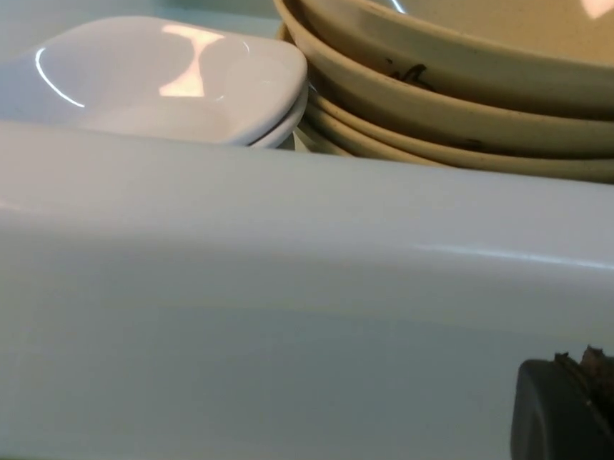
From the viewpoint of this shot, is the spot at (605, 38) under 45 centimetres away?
yes
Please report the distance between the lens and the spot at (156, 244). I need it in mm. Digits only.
139
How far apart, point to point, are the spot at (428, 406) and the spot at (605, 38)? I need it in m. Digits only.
0.251
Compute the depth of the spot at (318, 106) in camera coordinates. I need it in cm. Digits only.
25.8
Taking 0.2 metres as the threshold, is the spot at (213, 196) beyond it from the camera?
no
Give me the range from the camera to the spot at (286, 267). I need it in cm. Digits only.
14.3
